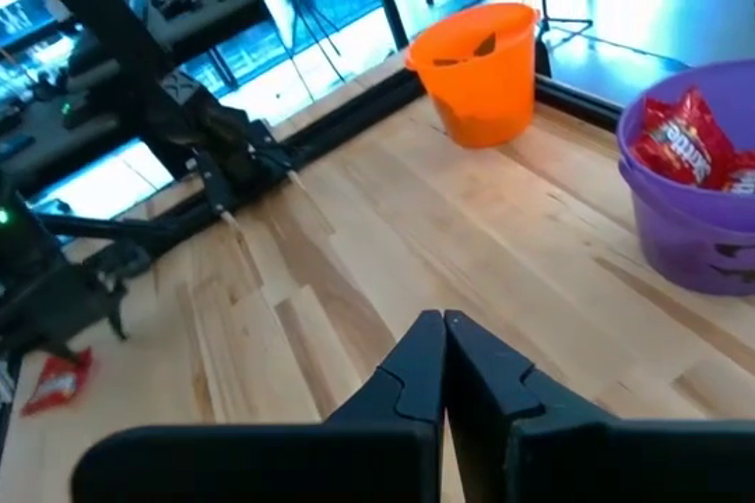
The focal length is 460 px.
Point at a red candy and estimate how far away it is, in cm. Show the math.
Position in the image: (682, 147)
Edge pixels: (645, 122), (733, 150)
Apparent size = √((733 - 645)² + (150 - 122)²) = 92 px
Real size ≈ 7.0 cm
Depth = focal length · real size / apparent size = 460 · 7.0 / 92 = 35.0 cm
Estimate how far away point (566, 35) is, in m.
2.451
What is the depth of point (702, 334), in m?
0.321
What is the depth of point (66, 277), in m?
0.420
